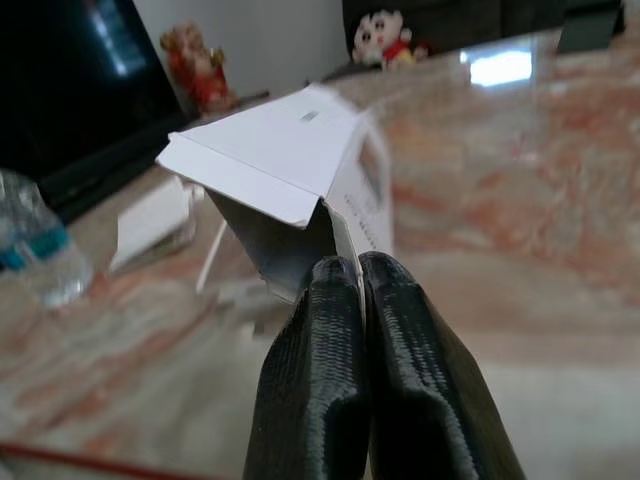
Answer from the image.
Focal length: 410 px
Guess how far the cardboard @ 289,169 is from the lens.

~5.2 inches.

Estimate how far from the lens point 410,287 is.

~2.9 inches.

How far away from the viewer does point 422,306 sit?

~2.7 inches.

